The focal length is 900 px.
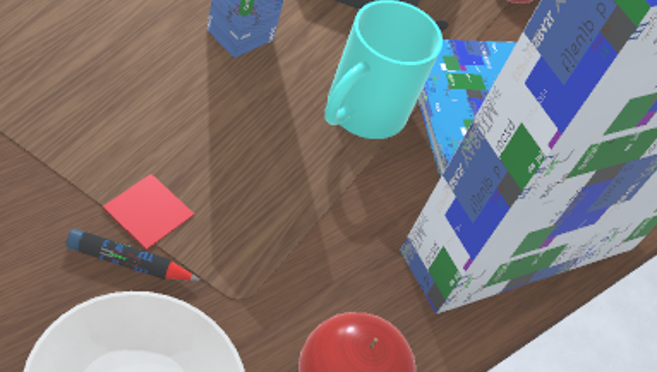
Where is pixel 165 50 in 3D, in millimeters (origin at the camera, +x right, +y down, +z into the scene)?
(-142, -117, 770)

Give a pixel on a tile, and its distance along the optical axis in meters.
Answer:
(148, 211), 0.665 meters

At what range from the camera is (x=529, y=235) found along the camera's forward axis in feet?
2.046

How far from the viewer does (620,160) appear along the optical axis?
1.911ft

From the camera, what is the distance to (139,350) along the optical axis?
0.597 metres

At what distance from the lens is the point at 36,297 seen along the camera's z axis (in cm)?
60.6

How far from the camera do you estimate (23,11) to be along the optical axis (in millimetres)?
758

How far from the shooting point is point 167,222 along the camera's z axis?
26.11 inches

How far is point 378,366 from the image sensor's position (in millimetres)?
559

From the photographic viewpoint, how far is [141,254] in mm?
628

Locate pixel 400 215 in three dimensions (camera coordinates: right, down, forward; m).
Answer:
(0.057, 0.023, 0.725)
